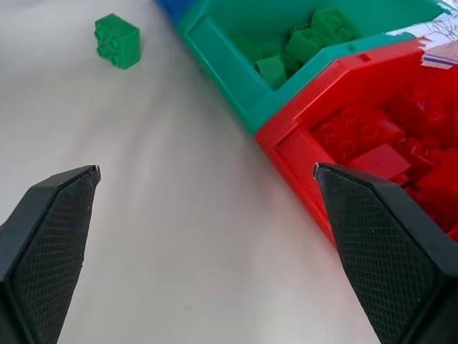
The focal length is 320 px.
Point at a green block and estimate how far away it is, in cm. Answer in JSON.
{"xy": [118, 37], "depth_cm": 23.8}
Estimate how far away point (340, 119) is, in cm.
20.0
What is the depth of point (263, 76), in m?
0.22
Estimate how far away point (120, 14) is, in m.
0.30
